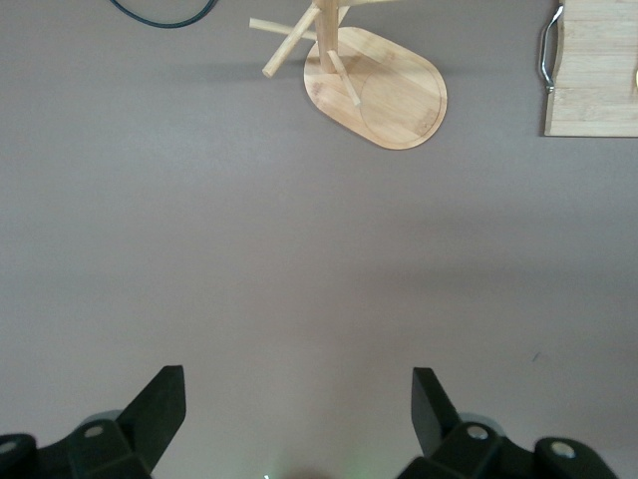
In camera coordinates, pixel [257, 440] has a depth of 0.69 metres.
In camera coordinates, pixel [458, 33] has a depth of 0.56 metres.
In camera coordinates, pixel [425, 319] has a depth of 0.64 metres.
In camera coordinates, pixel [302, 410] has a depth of 0.68 metres.
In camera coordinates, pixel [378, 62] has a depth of 0.56 metres.
